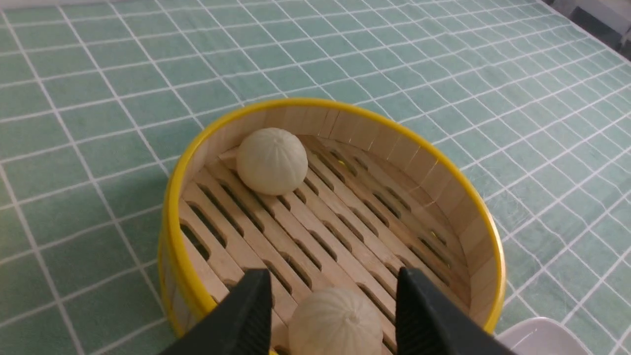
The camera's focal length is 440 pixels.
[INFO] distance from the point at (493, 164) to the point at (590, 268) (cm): 12.5
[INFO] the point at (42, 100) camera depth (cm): 33.6
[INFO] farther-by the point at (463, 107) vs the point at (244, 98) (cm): 9.5
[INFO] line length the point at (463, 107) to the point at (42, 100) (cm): 40.2
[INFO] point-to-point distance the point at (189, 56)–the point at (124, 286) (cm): 23.7
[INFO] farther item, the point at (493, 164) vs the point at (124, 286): point at (493, 164)
